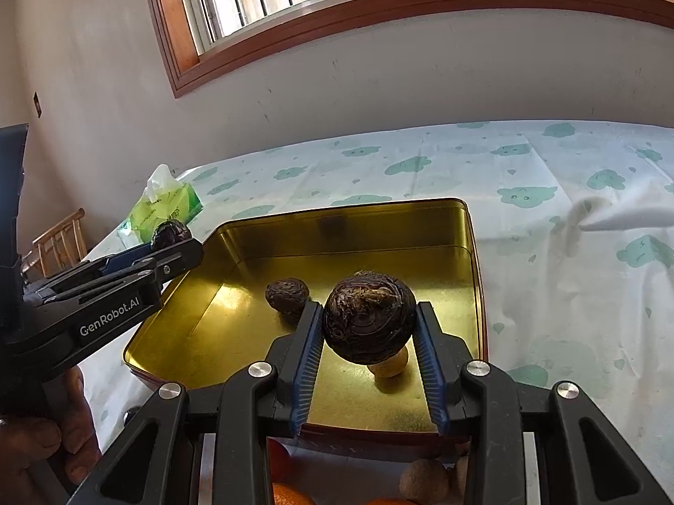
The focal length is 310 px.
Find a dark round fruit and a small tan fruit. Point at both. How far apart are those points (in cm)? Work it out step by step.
Dark round fruit: at (370, 317), depth: about 10.5 cm
Small tan fruit: at (424, 482), depth: about 10.1 cm
Offset across the image: about 8.4 cm
Depth offset = 10.5 - 10.1 = 0.4 cm
Straight-line distance = sqrt(offset across the image^2 + depth offset^2) = sqrt(8.4^2 + 0.4^2) = 8.4 cm
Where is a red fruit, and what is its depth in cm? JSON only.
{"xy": [279, 455], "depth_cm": 12.3}
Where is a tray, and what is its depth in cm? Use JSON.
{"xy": [214, 324], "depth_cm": 24.3}
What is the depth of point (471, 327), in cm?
19.0
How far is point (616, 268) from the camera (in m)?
0.19
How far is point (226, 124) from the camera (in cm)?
79.9
